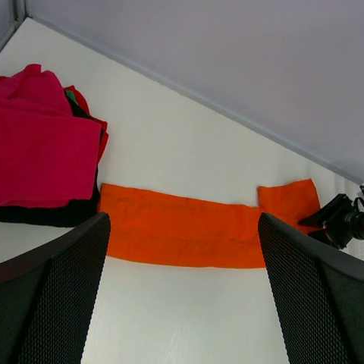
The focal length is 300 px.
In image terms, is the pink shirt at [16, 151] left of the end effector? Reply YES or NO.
YES
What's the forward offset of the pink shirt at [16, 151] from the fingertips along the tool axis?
Approximately 228 mm
